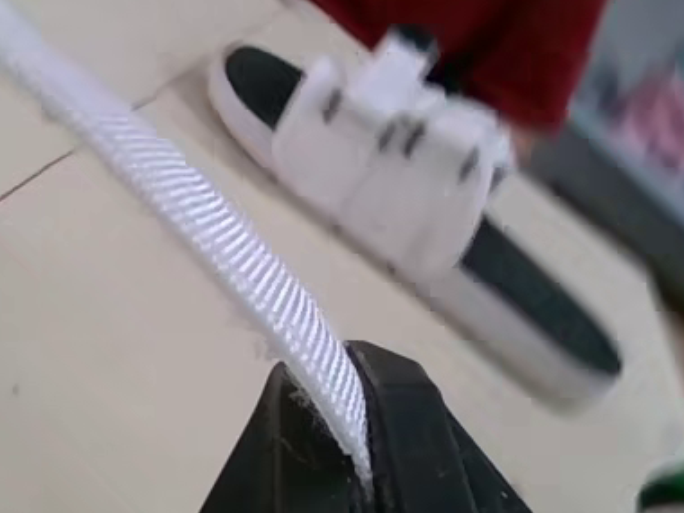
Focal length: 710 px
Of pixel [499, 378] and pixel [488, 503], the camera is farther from pixel [499, 378].
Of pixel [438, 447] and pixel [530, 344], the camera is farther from pixel [530, 344].
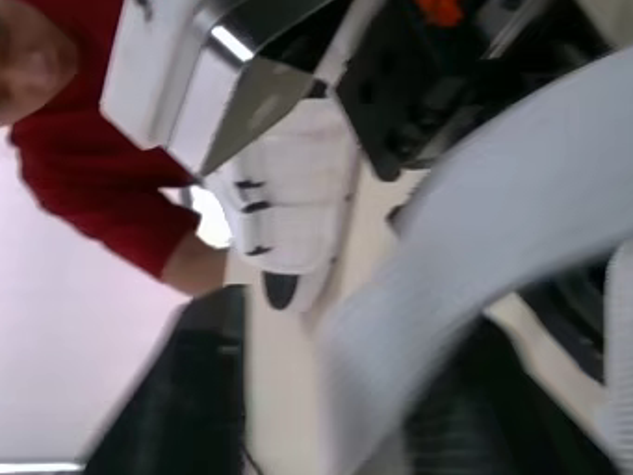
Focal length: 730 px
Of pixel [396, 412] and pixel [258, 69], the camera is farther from pixel [258, 69].
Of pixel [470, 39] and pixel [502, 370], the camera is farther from pixel [470, 39].
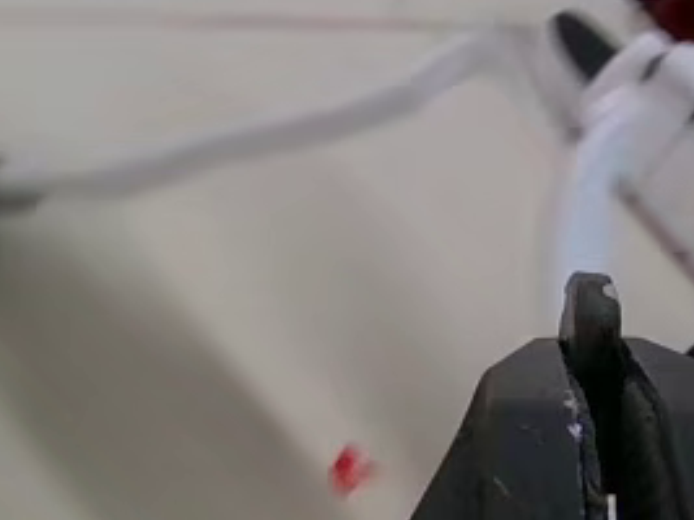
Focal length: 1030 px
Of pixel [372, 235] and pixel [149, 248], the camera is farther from pixel [372, 235].
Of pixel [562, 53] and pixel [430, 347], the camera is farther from pixel [562, 53].
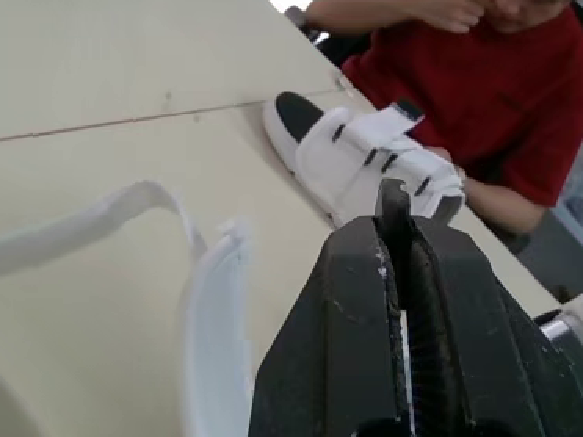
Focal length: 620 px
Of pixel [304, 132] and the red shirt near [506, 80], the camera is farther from the red shirt near [506, 80].
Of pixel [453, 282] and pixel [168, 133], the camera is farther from pixel [168, 133].
